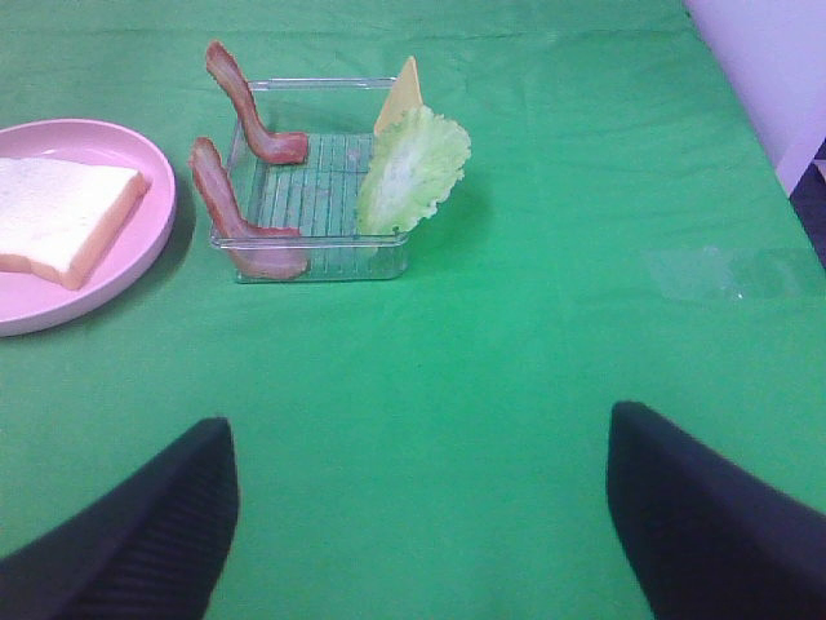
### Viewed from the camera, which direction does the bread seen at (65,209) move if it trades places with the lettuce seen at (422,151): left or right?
right

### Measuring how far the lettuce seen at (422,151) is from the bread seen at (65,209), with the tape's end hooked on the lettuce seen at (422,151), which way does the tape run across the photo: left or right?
left

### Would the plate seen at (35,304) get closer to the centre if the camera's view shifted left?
yes

